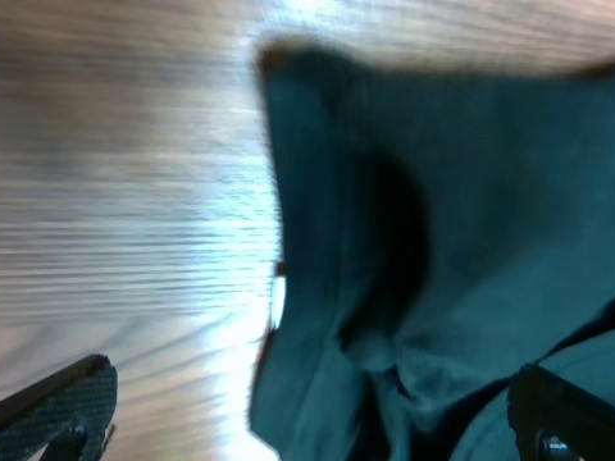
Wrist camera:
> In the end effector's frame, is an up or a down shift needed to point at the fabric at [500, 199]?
Up
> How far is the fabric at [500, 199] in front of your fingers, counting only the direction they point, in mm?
57 mm
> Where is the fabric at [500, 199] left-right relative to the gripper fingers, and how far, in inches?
Right 2.4 in
